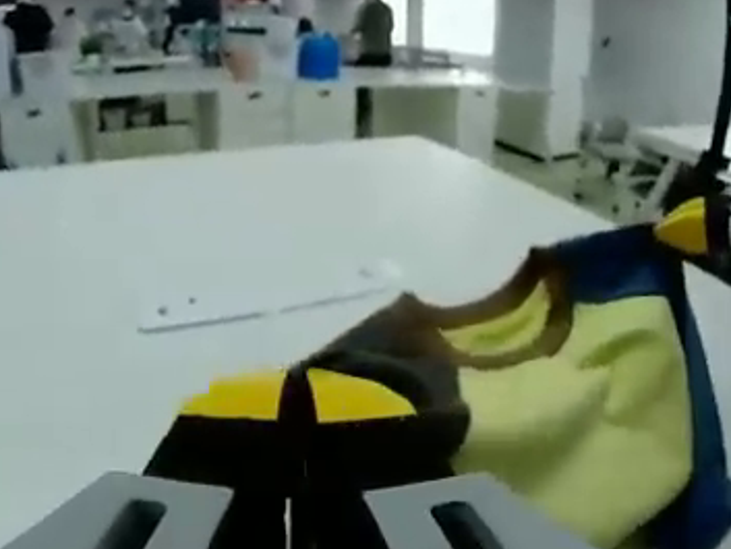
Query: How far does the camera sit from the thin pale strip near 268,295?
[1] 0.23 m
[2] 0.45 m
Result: [2] 0.45 m
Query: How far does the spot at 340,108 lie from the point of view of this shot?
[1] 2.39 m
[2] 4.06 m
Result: [1] 2.39 m
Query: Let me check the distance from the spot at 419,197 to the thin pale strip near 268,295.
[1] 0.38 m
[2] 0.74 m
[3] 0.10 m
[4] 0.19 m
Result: [1] 0.38 m
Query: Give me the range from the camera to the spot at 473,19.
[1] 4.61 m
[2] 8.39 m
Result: [1] 4.61 m
